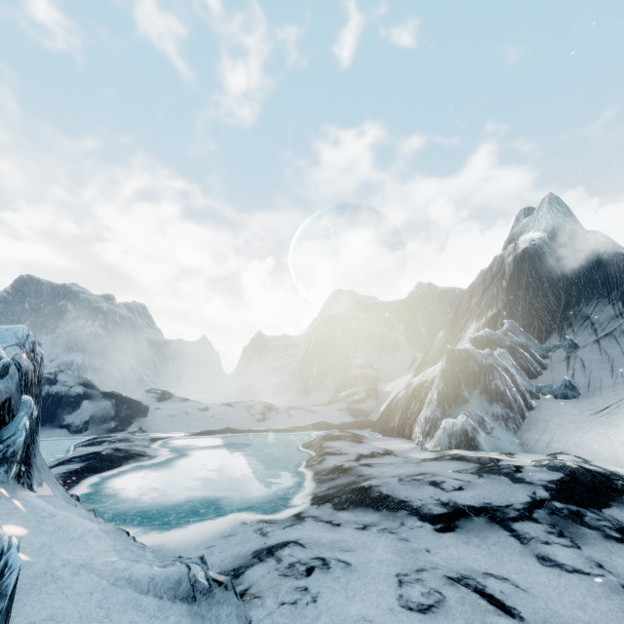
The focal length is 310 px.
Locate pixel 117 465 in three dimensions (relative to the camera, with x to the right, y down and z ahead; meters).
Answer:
(-10.52, 8.31, 16.88)

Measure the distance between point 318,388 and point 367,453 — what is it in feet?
147

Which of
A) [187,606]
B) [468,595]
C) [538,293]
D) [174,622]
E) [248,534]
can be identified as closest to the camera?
[174,622]

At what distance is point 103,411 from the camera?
31.2 metres

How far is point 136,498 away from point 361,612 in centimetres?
1137

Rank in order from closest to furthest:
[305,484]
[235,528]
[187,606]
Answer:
1. [187,606]
2. [235,528]
3. [305,484]

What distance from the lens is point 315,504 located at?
36.3ft

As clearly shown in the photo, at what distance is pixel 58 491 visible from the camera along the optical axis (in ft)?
26.4

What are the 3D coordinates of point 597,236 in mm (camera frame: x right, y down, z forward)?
(35706, -9460, 39062)

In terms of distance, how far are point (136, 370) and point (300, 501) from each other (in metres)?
78.8

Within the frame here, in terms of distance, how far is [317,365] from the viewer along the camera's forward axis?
68125 mm

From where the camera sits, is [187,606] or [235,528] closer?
[187,606]

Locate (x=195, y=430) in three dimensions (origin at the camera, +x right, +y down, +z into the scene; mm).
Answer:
(-12137, 12340, 32500)

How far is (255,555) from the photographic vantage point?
7.19m

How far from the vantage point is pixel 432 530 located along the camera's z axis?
818cm

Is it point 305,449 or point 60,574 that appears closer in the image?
point 60,574

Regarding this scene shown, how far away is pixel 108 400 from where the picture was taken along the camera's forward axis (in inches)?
1280

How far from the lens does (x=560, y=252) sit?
136 ft

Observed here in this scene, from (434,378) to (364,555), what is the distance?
2219 cm

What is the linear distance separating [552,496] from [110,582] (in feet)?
37.1

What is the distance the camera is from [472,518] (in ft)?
28.2

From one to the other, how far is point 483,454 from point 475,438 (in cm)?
270

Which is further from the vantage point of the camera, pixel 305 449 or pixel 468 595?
pixel 305 449
